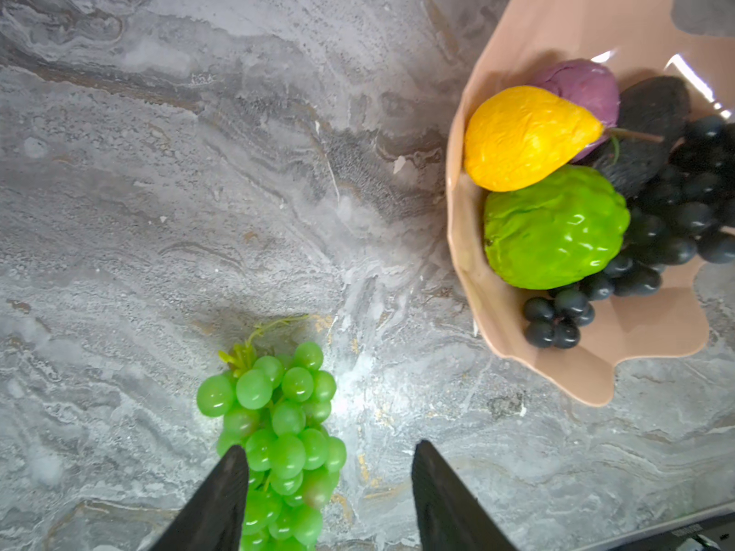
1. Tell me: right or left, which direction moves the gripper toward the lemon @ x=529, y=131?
right
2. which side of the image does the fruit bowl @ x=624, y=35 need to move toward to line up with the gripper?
left
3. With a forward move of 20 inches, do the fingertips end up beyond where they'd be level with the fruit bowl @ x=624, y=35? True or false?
true
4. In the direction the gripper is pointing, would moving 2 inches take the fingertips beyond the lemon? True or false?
false
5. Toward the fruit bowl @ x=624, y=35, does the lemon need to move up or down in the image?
up
